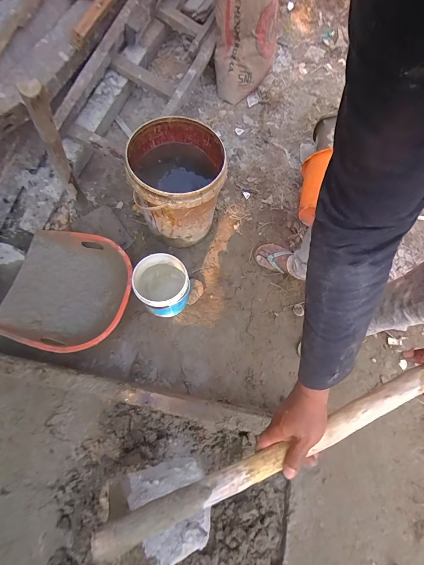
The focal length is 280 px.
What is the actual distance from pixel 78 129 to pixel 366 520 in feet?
5.374

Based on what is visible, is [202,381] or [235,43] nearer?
[202,381]

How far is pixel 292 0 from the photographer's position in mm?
1695

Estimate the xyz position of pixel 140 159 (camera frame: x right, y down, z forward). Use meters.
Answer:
(-0.230, -0.399, 0.907)

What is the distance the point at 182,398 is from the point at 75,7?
1578mm

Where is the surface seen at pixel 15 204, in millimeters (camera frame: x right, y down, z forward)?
(-814, -325, 1159)

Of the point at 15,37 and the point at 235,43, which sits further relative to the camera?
the point at 235,43

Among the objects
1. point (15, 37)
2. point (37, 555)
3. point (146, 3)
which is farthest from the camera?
point (146, 3)

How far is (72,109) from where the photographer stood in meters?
1.035

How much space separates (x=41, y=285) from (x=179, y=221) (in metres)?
0.559

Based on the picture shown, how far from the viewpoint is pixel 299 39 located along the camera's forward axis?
157.6 cm

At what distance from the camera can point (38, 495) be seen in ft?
2.824

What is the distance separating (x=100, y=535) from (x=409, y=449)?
99.1cm

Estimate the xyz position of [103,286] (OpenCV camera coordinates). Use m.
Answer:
(-0.409, 0.014, 1.056)

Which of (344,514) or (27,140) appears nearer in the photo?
(344,514)

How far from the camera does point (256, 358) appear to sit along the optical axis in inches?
40.15

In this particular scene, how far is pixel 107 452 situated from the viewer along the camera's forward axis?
0.822 meters

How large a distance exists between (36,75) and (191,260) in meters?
0.900

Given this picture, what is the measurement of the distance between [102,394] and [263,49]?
149.5 centimetres

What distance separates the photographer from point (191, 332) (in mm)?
1028

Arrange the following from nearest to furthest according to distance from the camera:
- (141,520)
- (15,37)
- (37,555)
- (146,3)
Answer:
1. (141,520)
2. (37,555)
3. (15,37)
4. (146,3)

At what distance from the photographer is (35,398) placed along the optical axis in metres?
0.948

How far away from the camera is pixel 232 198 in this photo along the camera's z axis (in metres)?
1.233
